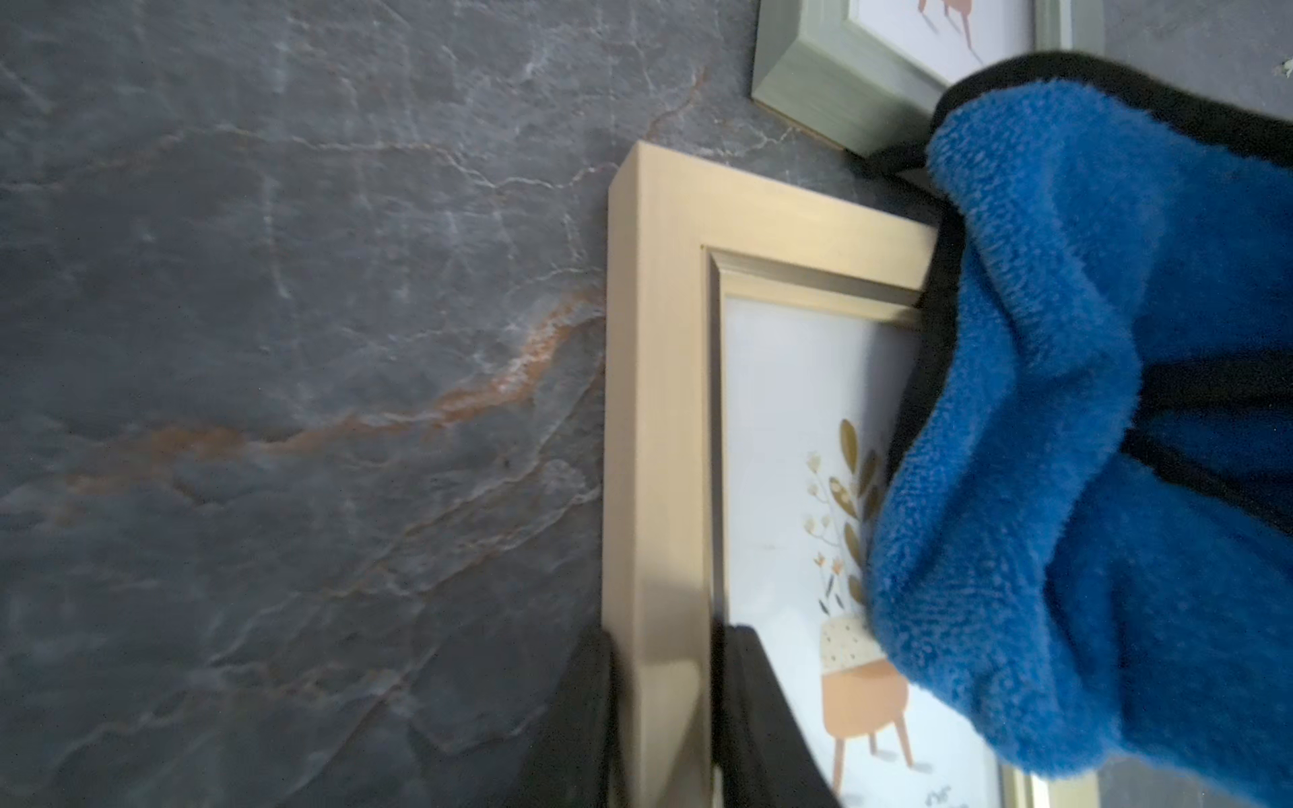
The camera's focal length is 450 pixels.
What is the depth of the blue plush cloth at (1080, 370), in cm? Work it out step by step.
Actual span ≈ 13.8 cm
Endpoints: (1080, 85), (1080, 770)
Span in pixels = 770 − 85 = 685 px
Depth = focal length × actual span ÷ span in pixels = 450 × 13.8 ÷ 685 = 9.1 cm
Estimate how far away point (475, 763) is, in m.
0.088
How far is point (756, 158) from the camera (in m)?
0.128
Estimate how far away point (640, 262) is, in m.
0.092
